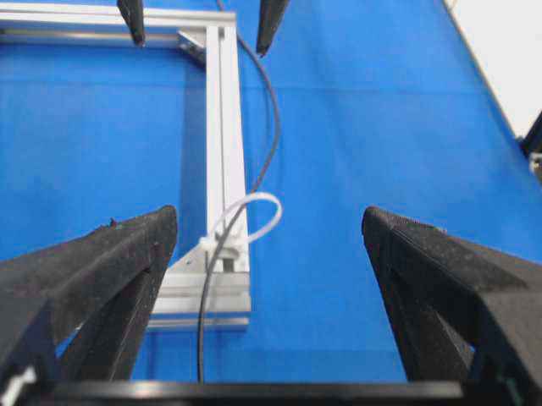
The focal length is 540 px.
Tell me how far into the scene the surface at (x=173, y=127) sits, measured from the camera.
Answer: 485 millimeters.
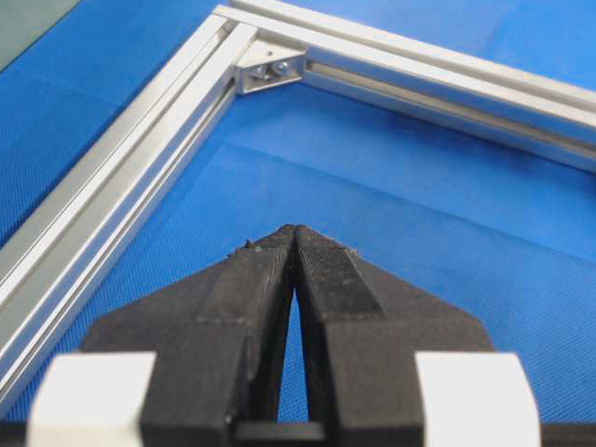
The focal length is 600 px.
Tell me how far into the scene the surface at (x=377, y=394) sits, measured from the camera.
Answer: 64 millimeters.
